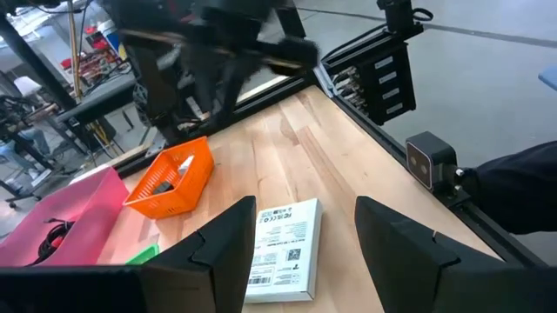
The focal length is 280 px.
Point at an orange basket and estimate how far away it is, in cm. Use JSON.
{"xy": [172, 203], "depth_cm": 44.1}
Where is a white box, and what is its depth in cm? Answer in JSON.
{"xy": [281, 283], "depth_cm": 26.5}
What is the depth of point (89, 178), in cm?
60.1
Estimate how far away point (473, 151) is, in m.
1.294
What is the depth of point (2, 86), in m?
3.396
